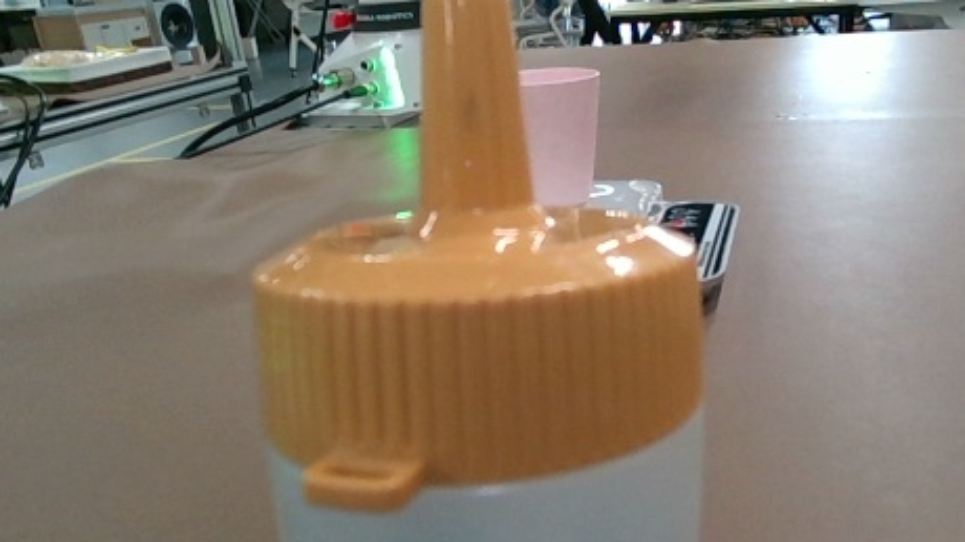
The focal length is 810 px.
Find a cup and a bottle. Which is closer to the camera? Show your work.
Cup: pixel (561, 97), depth ≈ 48.9 cm
Bottle: pixel (483, 372), depth ≈ 7.6 cm
Compare the depths: 7.6 < 48.9
Closer: bottle
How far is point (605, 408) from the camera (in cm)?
8.1
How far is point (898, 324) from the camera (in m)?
0.424
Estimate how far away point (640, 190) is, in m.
0.567
